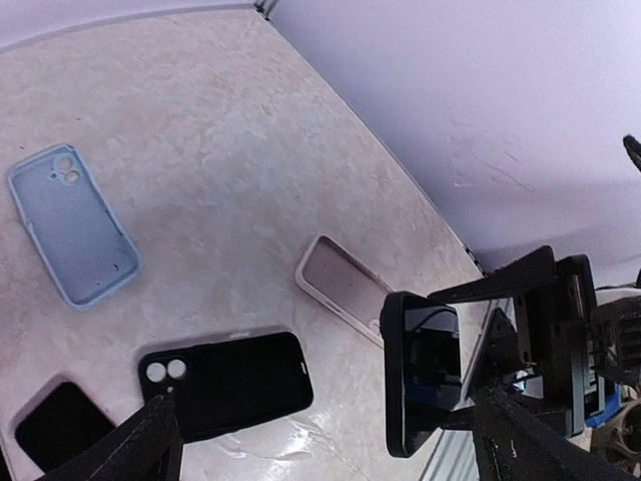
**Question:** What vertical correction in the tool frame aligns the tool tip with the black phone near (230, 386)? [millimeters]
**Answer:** 144 millimeters down.

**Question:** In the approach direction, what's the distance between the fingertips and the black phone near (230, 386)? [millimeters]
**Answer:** 132 millimeters.

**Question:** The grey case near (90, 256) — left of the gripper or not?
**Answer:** Yes.

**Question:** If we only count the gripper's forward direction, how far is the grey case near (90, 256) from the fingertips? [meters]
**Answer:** 0.160 meters.

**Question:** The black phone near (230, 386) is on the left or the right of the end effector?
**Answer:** Left.

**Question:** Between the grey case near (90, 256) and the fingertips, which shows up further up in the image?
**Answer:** The grey case near (90, 256).

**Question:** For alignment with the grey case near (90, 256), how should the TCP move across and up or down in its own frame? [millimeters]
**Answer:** 193 millimeters left / 35 millimeters down.

